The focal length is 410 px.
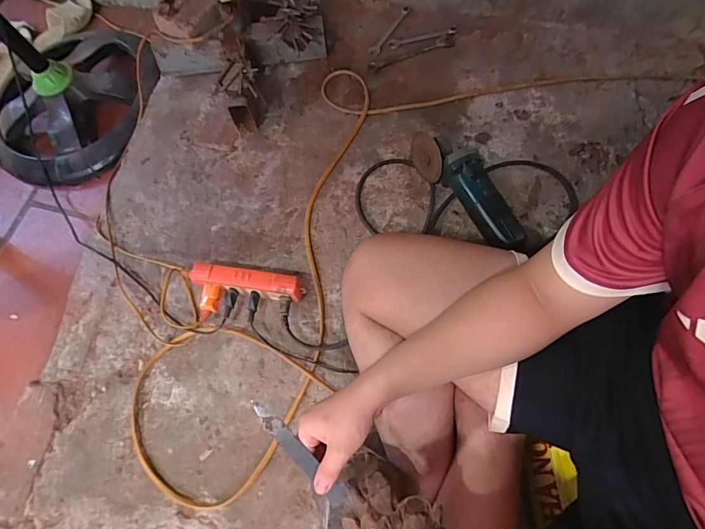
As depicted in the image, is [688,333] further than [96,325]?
No

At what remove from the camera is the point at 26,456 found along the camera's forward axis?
0.68 meters

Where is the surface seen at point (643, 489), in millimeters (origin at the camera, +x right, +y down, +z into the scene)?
(300, 231, 425)

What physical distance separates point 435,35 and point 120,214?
74.5 cm

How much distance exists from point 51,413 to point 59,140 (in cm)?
59.6

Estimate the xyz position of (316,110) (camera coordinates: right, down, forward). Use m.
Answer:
(-0.076, -0.319, 0.857)

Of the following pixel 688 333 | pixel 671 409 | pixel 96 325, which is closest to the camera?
pixel 688 333

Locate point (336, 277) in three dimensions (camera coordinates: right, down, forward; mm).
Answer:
(-30, 24, 761)

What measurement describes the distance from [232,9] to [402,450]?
777mm

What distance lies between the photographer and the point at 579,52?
2.711 ft

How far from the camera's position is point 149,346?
739 mm

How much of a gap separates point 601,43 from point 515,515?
33.89 inches

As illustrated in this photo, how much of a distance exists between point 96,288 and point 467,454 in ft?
2.31

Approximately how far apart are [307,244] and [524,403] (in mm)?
460

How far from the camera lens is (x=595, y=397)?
17.95 inches

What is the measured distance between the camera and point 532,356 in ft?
1.54

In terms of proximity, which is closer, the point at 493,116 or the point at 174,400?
the point at 174,400

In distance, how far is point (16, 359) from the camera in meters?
0.82

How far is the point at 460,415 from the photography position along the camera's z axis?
571 mm

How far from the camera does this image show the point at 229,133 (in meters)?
0.85

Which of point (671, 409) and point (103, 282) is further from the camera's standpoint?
point (103, 282)

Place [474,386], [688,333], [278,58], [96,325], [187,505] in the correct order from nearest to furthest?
[688,333], [474,386], [187,505], [96,325], [278,58]

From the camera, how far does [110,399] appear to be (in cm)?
71.0
